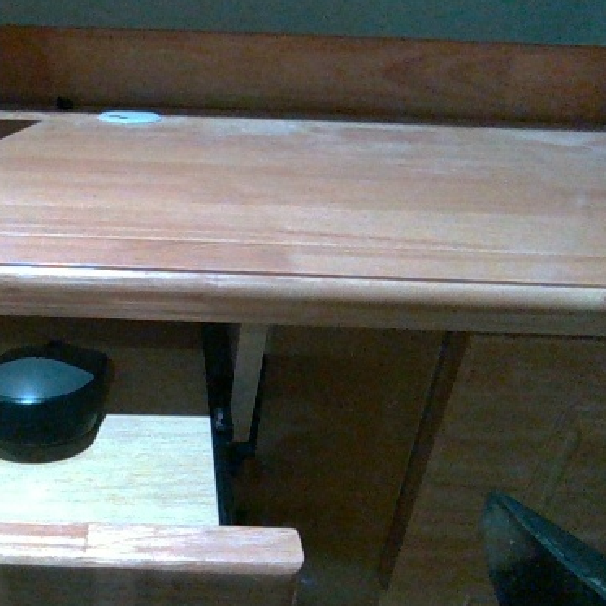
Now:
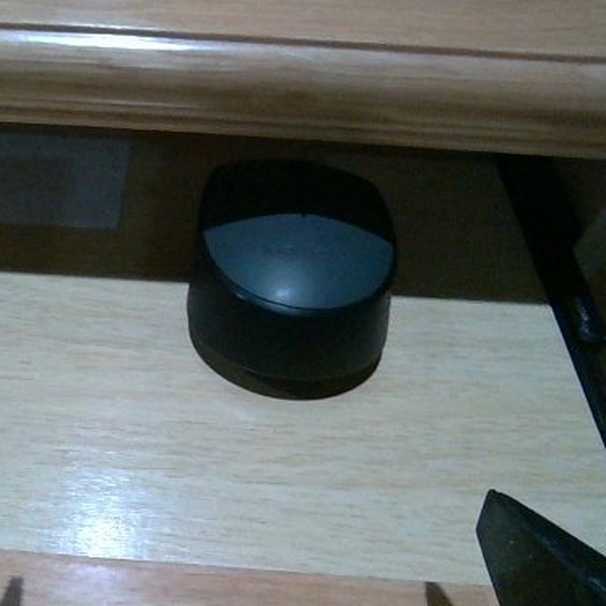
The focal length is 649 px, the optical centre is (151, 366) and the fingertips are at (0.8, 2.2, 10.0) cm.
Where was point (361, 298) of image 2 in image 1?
[61, 396]
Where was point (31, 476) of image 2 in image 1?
out of view
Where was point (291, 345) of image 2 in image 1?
[22, 425]
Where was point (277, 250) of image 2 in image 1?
[18, 375]
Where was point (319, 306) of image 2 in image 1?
[35, 400]
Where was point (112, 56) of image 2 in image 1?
out of view
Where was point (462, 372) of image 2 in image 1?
[140, 449]
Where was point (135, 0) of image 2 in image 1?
out of view
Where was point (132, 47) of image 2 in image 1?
out of view
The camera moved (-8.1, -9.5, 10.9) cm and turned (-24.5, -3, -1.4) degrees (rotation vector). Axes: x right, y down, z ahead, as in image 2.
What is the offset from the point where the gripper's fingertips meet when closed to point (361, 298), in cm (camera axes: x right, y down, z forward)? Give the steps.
In image 1: (61, 396)
Lens distortion: small
Corrected for the turn = (61, 396) rotated by (24.5, 3, 1.4) degrees = (93, 104)
Parallax in x = 93 - 361 = -268 px
Pixels from centre = 93 - 151 = -58 px
Depth = (focal length · move right - pixels from centre · move ahead) / parallax = (649 · (-8.1) - (-58) · 10.9) / (-268) = (-5256.9 - (-632.2)) / (-268) = -4624.7 / (-268) = 17.3 cm
Right of the camera = (x - centre x) · depth / focal length = (361 - 151) · 17.3 / 649 = 5.6 cm
Down from the camera = (y - centre y) · depth / focal length = (298 - 366) · 17.3 / 649 = -1.8 cm
Offset = (right, down, depth) - fingertips = (5.6, -1.8, 17.3) - (0.8, 2.2, 10.0) = (4.8, -4.0, 7.3) cm
Would the fingertips close on that exact spot? no
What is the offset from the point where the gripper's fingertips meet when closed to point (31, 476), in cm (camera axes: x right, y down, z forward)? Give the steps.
In image 1: out of view, so can't triangulate
Estimated depth ≈ 17.1 cm
Right of the camera = (x - centre x) · depth / focal length = (31 - 151) · 17.1 / 649 = -3.2 cm
Down from the camera = (y - centre y) · depth / focal length = (476 - 366) · 17.1 / 649 = 2.9 cm
Offset = (right, down, depth) - fingertips = (-3.2, 2.9, 17.1) - (0.8, 2.2, 10.0) = (-4.0, 0.7, 7.1) cm
Would the fingertips close on that exact spot? no
